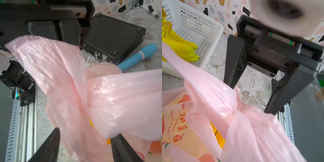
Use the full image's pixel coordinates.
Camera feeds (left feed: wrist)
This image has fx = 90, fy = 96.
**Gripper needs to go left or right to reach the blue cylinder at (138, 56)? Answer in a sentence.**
From the hand's current position, the blue cylinder at (138, 56) is to the right.

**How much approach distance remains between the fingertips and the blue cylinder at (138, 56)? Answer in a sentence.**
Along the gripper's pointing direction, the blue cylinder at (138, 56) lies ahead of the fingertips by 0.302 metres.

